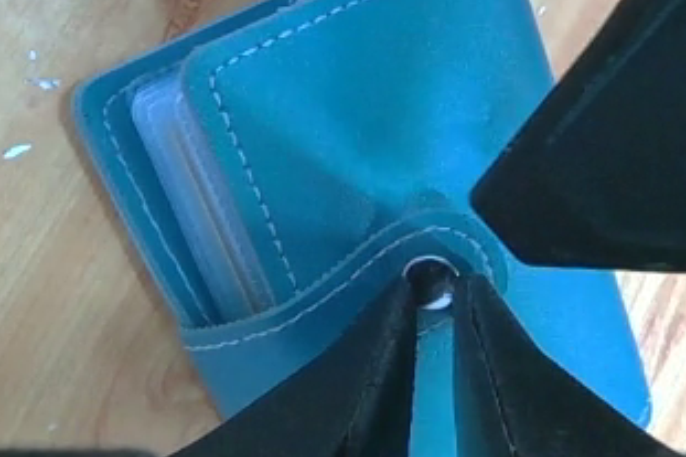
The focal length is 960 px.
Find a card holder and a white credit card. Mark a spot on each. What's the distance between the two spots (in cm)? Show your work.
Card holder: pixel (296, 135), depth ~ 13.8 cm
White credit card: pixel (193, 179), depth ~ 13.8 cm
Offset in the image plane ~ 1.6 cm
Depth offset = 13.8 - 13.8 = 0.0 cm
Distance = sqrt(offset in the image plane**2 + depth offset**2) = sqrt(1.6**2 + 0.0**2) = 1.6 cm
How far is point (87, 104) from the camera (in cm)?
14.1
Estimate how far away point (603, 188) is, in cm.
11.0
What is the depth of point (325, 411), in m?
0.089
